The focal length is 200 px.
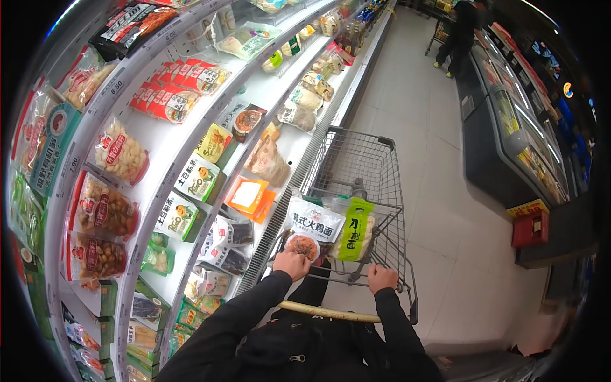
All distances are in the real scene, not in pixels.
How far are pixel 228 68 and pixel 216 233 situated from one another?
69.1cm

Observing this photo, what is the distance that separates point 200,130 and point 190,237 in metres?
0.39

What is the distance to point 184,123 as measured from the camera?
440 millimetres

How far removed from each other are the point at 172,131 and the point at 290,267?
20.36 inches

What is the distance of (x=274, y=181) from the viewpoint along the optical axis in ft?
3.40

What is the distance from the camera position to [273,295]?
44.5 cm

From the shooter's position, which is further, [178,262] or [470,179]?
[470,179]

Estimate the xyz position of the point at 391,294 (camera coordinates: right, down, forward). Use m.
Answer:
(0.257, 0.316, 0.496)

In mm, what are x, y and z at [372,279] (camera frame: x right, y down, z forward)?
(199, 271, 528)

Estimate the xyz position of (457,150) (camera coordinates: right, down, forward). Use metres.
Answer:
(1.674, -0.451, 1.662)

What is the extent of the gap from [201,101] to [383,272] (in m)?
0.74

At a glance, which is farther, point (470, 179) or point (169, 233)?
point (470, 179)

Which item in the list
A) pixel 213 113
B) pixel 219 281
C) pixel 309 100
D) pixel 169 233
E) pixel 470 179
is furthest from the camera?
pixel 470 179

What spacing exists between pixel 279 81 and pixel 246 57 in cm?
40.8

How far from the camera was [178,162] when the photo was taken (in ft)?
1.39

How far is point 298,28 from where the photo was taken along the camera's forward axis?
62.1cm

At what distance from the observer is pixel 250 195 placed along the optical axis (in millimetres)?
887

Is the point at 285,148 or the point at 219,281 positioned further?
the point at 285,148

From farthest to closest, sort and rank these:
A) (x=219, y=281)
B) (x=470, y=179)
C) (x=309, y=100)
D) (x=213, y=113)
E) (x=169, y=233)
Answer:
(x=470, y=179) > (x=309, y=100) > (x=219, y=281) > (x=169, y=233) > (x=213, y=113)

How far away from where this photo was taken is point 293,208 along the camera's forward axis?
67.4 centimetres

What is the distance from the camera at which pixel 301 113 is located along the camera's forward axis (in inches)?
44.35

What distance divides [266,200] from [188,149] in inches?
19.81

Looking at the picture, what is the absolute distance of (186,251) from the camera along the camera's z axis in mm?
619
